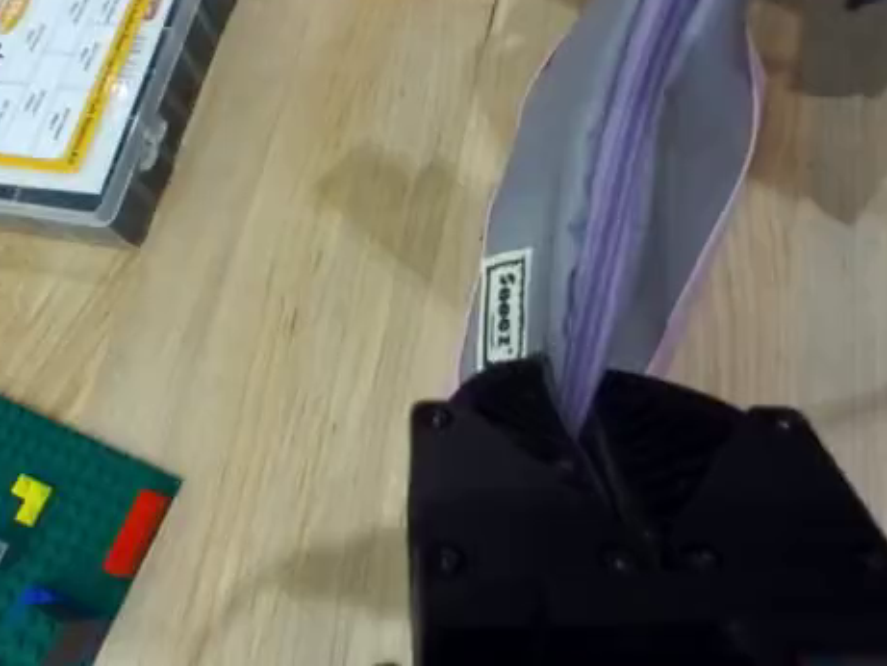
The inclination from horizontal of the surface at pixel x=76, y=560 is 2°.
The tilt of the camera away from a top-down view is 21°.
